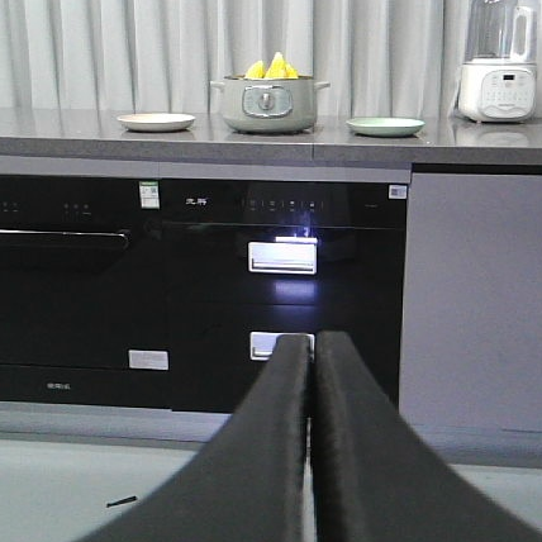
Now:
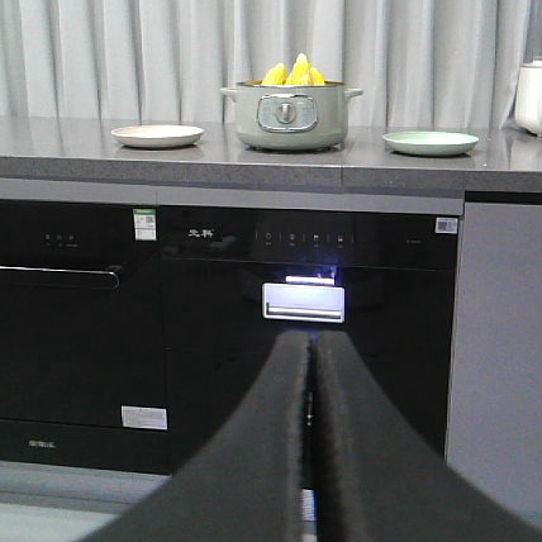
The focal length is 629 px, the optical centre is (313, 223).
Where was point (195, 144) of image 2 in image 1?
[188, 129]
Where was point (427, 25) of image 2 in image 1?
[384, 29]
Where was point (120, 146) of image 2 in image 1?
[125, 130]
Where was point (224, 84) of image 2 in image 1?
[209, 76]
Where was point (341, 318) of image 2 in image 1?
[313, 270]
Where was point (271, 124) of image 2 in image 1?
[254, 111]
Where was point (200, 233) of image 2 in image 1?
[196, 201]
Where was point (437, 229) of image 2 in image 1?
[390, 195]
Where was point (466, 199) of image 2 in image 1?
[413, 170]
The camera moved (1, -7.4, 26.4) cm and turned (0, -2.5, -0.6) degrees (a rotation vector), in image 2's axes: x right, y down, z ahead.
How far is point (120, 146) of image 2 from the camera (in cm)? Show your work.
Same point in image 1: (125, 130)
Lens distortion: small
Without the rotation = (125, 130) rotated by (0, 2.5, 0.6) degrees = (155, 129)
Shift in x = 155 − 120 = 35 px
Pixels from centre = 155 − 313 = -158 px
Depth = (focal length × move right − pixels from centre × move ahead) / shift = (629 × 1 − (-158) × 26.4) / 35 = (629 − (-4171.2)) / 35 = 4800.2 / 35 = 137.1 cm
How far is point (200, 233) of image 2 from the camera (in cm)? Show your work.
Same point in image 1: (196, 201)
Lens distortion: small
Without the rotation = (196, 201) rotated by (0, 2.5, 0.6) degrees = (224, 200)
Shift in y = 200 − 233 = -33 px
Pixels from centre = 200 − 223 = -23 px
Depth = (focal length × move down − pixels from centre × move ahead) / shift = (629 × (-7.4) − (-23) × 26.4) / (-33) = (-4654.6 − (-607.2)) / (-33) = -4047.4 / (-33) = 122.6 cm
